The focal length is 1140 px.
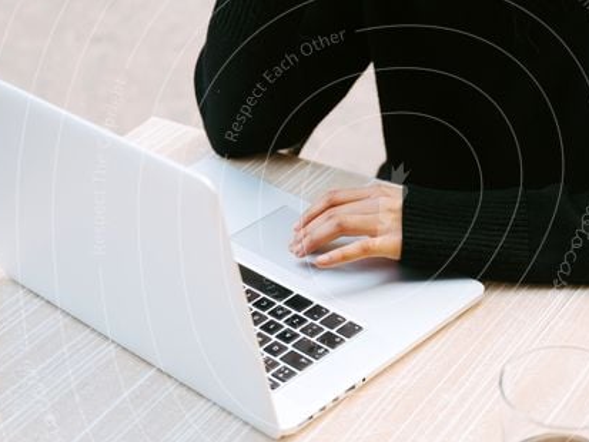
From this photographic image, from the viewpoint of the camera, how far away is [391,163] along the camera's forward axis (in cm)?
109

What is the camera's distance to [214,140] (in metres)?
0.93

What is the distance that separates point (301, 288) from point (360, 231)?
59 millimetres

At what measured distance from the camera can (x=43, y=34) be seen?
206 centimetres

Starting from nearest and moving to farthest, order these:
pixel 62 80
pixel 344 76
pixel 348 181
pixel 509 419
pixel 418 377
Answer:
1. pixel 509 419
2. pixel 418 377
3. pixel 348 181
4. pixel 344 76
5. pixel 62 80

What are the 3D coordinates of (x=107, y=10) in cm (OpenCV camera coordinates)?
(-34, -39, 215)

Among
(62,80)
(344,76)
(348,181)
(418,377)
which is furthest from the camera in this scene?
(62,80)

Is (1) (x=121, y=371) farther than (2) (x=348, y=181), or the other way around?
(2) (x=348, y=181)

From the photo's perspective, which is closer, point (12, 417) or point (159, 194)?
point (159, 194)

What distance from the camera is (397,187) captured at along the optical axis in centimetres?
83

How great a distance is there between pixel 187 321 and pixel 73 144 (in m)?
0.12

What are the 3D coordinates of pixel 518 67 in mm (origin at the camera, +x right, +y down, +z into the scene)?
(190, -130, 962)

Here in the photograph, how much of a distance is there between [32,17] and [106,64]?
20cm

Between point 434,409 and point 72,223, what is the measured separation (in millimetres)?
243

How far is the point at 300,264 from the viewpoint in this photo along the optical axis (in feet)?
2.60

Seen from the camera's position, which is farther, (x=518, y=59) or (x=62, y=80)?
(x=62, y=80)

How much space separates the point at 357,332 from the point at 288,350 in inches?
1.8

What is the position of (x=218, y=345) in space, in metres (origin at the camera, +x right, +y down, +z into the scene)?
(-0.04, 0.07, 0.63)

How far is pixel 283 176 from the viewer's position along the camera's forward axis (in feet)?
2.97

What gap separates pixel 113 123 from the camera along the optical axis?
6.30 ft

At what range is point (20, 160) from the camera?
70 centimetres

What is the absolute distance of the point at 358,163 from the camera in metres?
1.82

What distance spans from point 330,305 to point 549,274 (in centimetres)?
15
